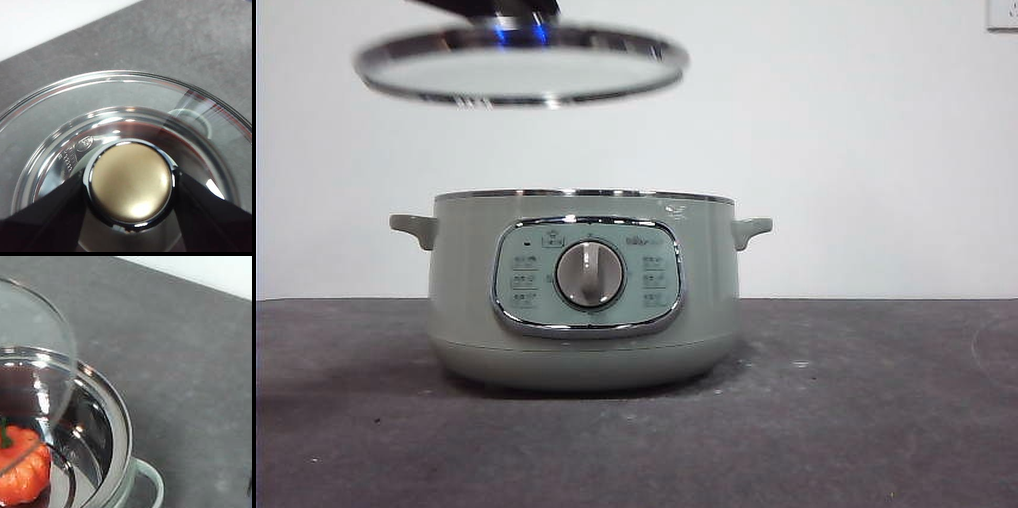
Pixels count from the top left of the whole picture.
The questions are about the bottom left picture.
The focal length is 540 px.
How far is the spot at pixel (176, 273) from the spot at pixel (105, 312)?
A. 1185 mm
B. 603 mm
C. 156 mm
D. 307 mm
C
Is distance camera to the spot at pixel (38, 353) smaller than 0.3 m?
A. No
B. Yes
A
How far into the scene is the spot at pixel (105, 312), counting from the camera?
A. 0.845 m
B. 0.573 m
A
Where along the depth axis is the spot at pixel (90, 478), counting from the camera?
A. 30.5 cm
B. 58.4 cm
B
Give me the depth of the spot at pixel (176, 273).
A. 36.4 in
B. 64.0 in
A
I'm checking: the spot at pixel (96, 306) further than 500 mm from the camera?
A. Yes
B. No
A
